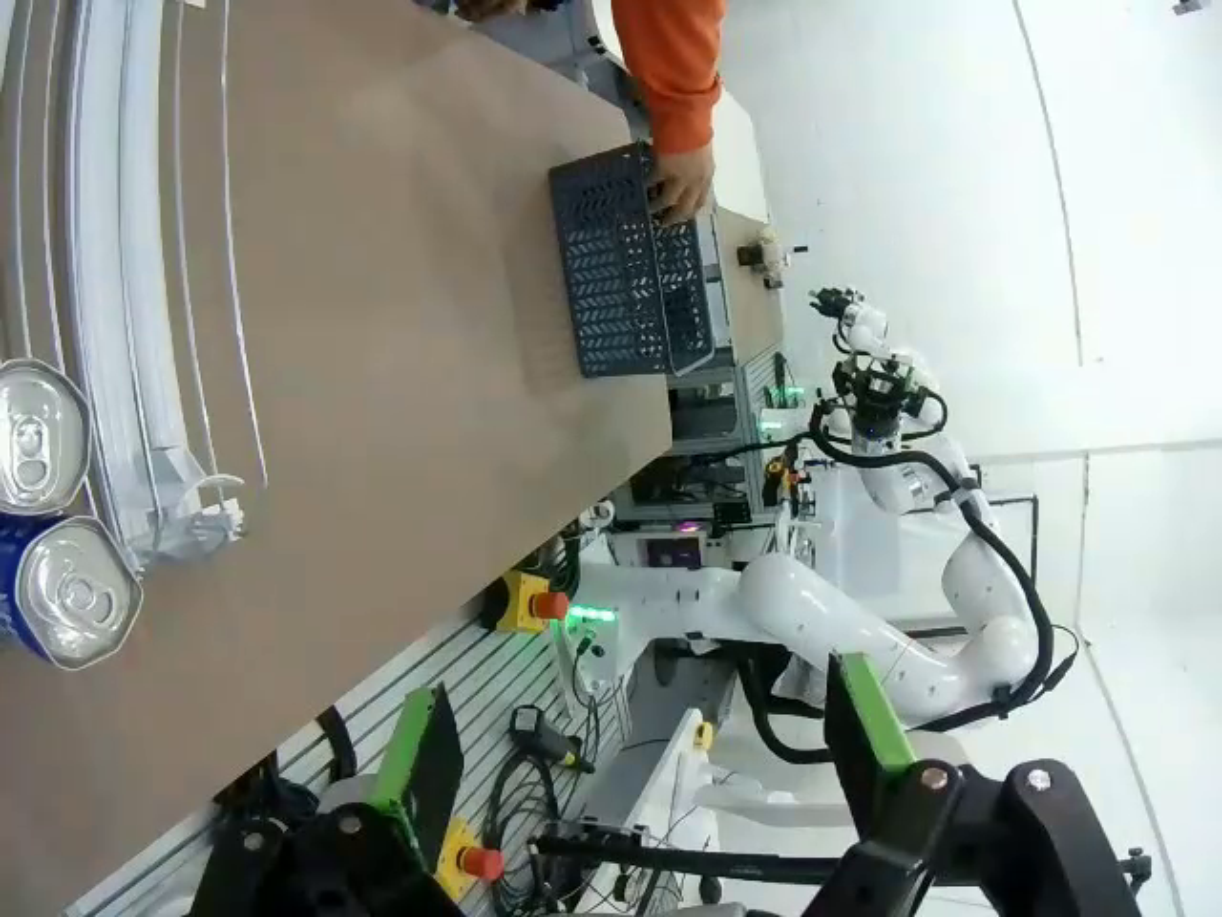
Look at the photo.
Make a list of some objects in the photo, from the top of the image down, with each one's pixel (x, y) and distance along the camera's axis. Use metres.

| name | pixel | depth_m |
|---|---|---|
| white dish rack | [98, 287] | 0.292 |
| soda can | [44, 419] | 0.171 |
| soda can | [69, 595] | 0.177 |
| red emergency stop button | [547, 606] | 0.889 |
| red emergency stop button | [487, 866] | 0.702 |

